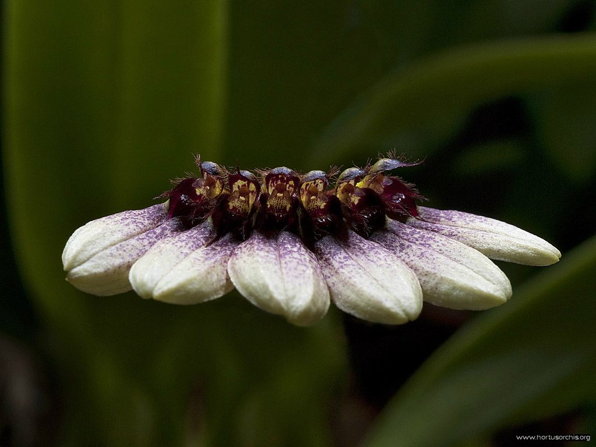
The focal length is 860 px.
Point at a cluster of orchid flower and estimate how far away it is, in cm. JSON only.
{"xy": [301, 247], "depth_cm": 7.3}
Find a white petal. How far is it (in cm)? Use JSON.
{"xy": [488, 236], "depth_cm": 7.6}
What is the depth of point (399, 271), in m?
0.07
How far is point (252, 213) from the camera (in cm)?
7.7
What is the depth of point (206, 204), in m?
0.08
